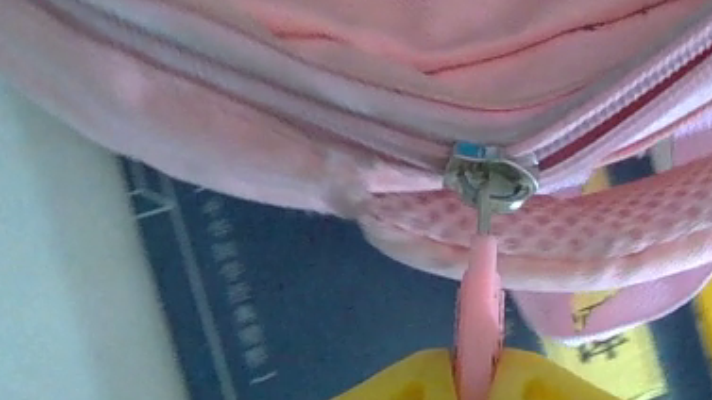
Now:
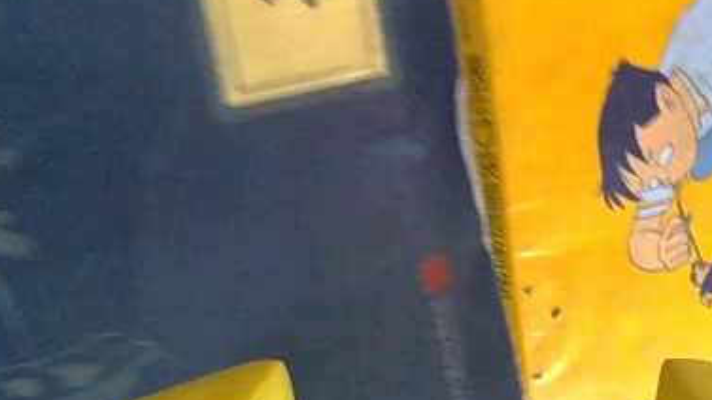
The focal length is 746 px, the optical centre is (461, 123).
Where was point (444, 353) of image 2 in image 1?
out of view
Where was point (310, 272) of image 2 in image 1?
out of view
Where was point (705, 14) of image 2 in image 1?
out of view
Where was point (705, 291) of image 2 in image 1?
out of view
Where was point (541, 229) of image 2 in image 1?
out of view
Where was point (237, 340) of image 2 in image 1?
out of view
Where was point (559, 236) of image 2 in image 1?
out of view
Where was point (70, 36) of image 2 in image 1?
out of view
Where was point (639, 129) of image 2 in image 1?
out of view
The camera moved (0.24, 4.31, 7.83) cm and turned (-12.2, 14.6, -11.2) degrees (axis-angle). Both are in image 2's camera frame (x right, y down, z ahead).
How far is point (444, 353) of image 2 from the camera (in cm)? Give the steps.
In image 1: out of view, so can't triangulate
Depth ≈ 16.0 cm
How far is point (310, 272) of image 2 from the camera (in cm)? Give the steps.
In image 1: out of view, so can't triangulate
Depth ≈ 14.1 cm
